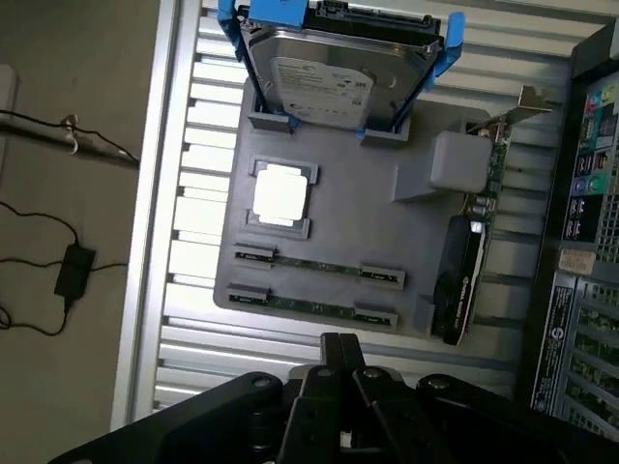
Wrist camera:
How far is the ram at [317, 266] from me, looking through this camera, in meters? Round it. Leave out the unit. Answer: 0.33
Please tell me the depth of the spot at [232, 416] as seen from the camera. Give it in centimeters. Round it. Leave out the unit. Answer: 9
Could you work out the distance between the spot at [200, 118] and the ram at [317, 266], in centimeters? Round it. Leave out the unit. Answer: 17
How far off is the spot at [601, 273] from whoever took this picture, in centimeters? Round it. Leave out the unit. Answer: 27
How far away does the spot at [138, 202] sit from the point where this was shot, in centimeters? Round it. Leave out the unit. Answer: 34
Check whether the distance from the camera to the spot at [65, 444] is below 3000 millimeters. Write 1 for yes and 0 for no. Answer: 1
